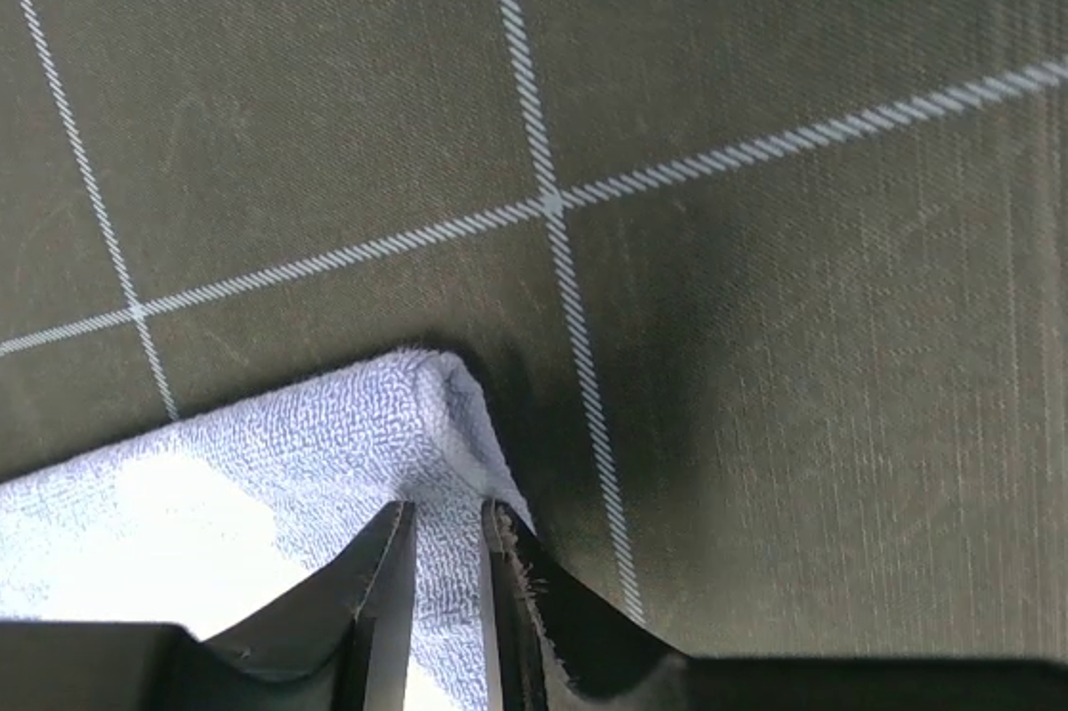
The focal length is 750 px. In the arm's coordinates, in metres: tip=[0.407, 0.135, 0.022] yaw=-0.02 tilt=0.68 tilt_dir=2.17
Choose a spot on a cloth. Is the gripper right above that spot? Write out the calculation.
Cloth: at (192, 522)
Going straight down, the gripper lands at: (451, 522)
Offset right in the picture ~ -0.071 m
Offset up in the picture ~ -0.015 m
Picture right, in the arm's axes = (cos(yaw), sin(yaw)) = (cos(-0.02), sin(-0.02)) = (1.000, -0.020)
Picture up, in the arm's axes = (-sin(yaw), cos(yaw)) = (0.020, 1.000)
Move = offset right * picture right + offset up * picture up = -0.071 * (1.000, -0.020) + (-0.015) * (0.020, 1.000) = (-0.071, -0.014) m
Goal = tip + move = (0.407, 0.135) + (-0.071, -0.014) = (0.336, 0.121) m
Length of the move = sqrt((-0.071)**2 + (-0.014)**2) = 0.072 m
Lined up (within 0.02 m)? 0.072 >= 0.02, so no
